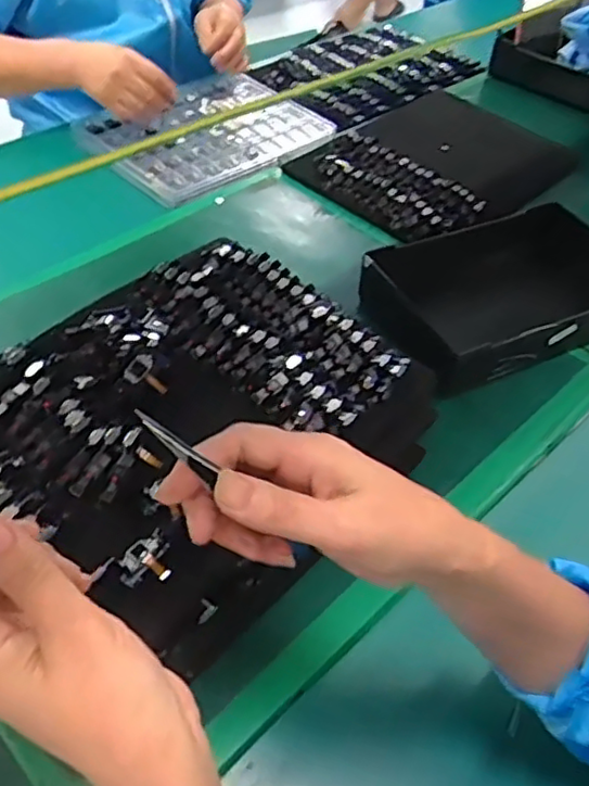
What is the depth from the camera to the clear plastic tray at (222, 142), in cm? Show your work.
Opposite edges: (73, 135), (336, 127)
Real span across the view ≈ 36.2 cm
Span in pixels = √((336 − 73)² + (135 − 127)²) = 263 px
Focal length ≈ 700 px
Depth = focal length × real span ÷ span in pixels = 700 × 36.2 ÷ 263 = 96.3 cm
